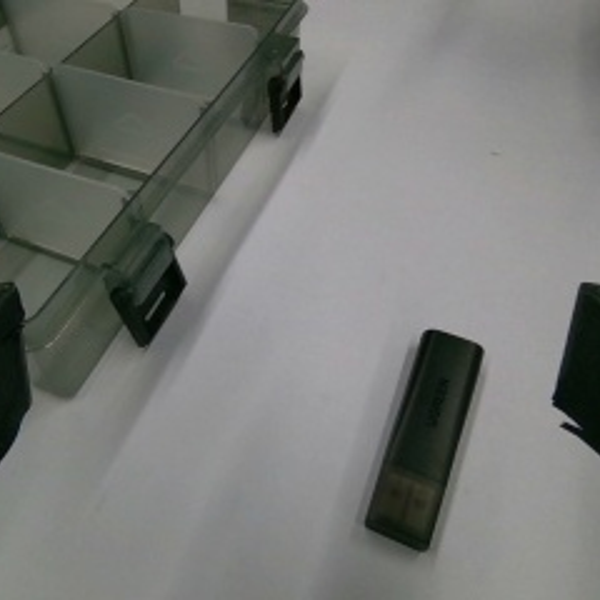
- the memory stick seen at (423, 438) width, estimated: 1.7 centimeters
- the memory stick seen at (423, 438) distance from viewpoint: 14.4 centimeters
